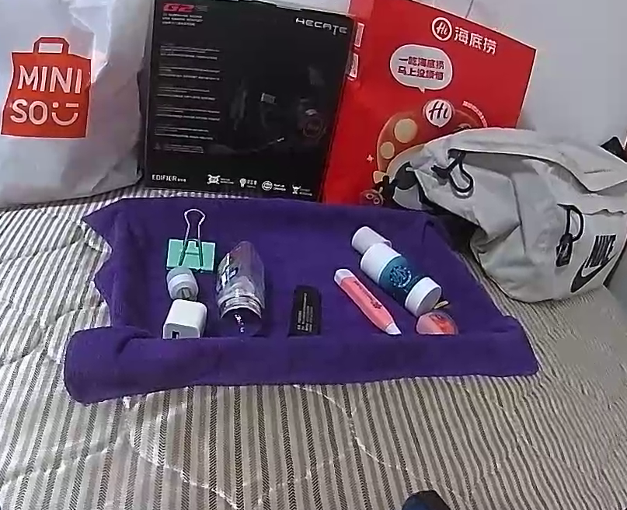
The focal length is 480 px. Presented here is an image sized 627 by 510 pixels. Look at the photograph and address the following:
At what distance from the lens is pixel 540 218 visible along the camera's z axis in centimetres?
47.2

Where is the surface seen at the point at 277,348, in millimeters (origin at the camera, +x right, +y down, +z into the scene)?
(-23, 62, 311)

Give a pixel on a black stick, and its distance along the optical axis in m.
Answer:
(307,310), 0.382 m

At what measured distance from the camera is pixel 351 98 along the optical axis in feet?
1.700

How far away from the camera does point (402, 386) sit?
0.357 meters

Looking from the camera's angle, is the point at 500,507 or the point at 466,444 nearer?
the point at 500,507

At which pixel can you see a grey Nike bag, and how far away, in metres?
(536,207), 0.471 metres

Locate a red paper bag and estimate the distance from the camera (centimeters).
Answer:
(430, 89), 51.4 centimeters

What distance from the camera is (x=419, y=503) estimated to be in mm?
101

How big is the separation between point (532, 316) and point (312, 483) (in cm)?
35.5

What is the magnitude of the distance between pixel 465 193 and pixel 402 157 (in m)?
0.091

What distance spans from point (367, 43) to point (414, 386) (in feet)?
1.146

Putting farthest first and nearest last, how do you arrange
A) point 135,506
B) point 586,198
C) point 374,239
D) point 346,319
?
point 586,198, point 374,239, point 346,319, point 135,506

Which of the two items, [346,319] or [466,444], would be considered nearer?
[466,444]

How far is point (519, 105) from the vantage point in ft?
1.821

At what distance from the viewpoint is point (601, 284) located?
0.644 m

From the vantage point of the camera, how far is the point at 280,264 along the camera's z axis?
1.479ft

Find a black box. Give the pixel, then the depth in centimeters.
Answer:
[243,96], 50.4 centimeters

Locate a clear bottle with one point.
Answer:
(239, 288)

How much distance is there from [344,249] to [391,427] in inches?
8.77

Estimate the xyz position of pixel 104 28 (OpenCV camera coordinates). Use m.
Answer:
(-0.185, -0.233, 0.399)

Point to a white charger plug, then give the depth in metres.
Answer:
(185, 319), 0.317 metres

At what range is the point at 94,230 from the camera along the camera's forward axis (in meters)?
0.447
